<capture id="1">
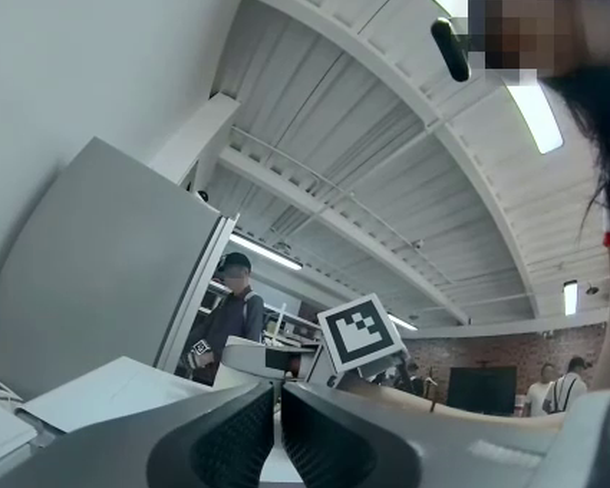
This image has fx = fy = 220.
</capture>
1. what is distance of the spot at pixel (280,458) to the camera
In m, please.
0.12 m
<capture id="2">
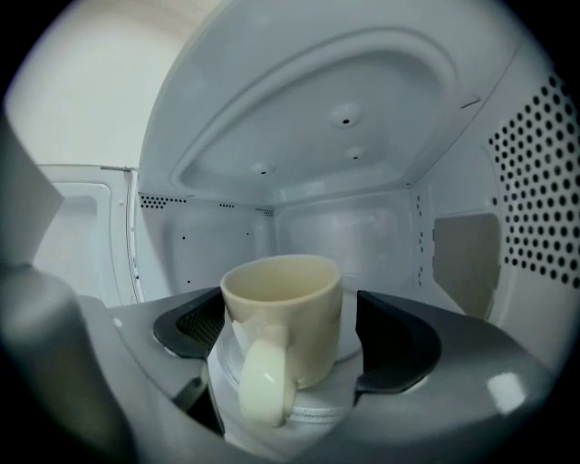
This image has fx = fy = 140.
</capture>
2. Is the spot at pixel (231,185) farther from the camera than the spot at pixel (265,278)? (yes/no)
yes
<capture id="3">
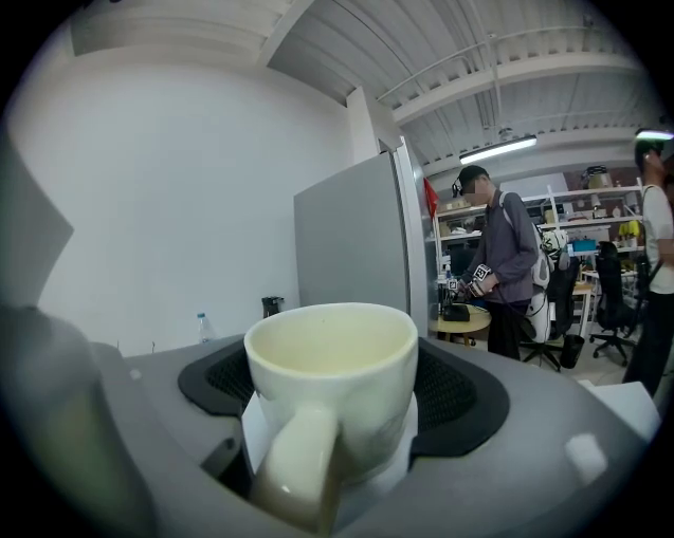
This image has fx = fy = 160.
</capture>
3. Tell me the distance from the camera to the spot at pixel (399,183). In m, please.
0.41 m
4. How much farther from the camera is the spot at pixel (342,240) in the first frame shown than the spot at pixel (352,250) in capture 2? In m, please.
2.71 m
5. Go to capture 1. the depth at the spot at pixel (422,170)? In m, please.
1.83 m
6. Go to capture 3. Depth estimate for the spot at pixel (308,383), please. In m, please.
0.05 m
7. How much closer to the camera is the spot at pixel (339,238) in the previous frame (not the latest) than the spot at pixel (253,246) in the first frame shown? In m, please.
2.59 m
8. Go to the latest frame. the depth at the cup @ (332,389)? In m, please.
0.05 m
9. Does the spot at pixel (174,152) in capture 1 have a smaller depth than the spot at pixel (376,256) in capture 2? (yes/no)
no
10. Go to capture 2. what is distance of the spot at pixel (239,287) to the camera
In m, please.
0.09 m
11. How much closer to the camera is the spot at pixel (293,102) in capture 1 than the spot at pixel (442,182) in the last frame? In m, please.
0.77 m
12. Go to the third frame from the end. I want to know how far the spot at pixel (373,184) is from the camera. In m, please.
2.13 m
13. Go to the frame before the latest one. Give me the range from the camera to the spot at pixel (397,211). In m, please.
0.21 m
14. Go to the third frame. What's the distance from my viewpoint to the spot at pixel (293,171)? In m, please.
0.82 m
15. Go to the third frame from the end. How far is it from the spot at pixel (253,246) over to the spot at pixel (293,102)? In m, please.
1.79 m
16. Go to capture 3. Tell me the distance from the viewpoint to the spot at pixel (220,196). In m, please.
0.59 m
